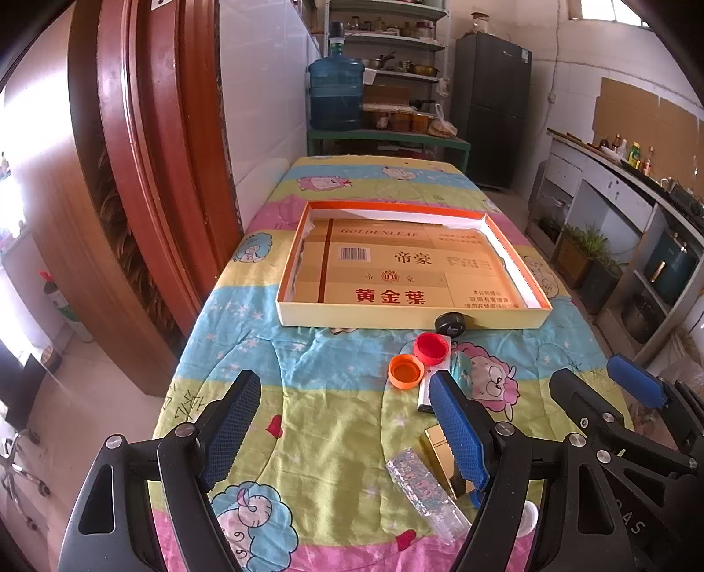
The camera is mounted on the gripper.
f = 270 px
Question: How far away does the red cap at pixel x=431, y=348 sit from the point where this was shot? Reply in plain English.
Answer: In this image, the depth of the red cap at pixel x=431, y=348 is roughly 9.0 inches.

Question: Pick the nearer of the shallow cardboard tray at pixel x=409, y=318 and the gold box at pixel x=445, y=462. Reply in plain English.
Answer: The nearer to the camera, of the shallow cardboard tray at pixel x=409, y=318 and the gold box at pixel x=445, y=462, is the gold box.

Question: In this image, is the orange cap at pixel x=406, y=371 narrower than 2 inches? Reply YES or NO.
Answer: YES

Question: Please determine how far apart the red cap at pixel x=431, y=348 and the black cap at pixel x=450, y=324 are. Reply in plain English.
Answer: The red cap at pixel x=431, y=348 and the black cap at pixel x=450, y=324 are 1.2 inches apart.

Question: Camera-to-orange cap at pixel x=406, y=371 range? Reply in plain English.
Answer: From the viewpoint of this photo, the orange cap at pixel x=406, y=371 is 8.9 inches away.

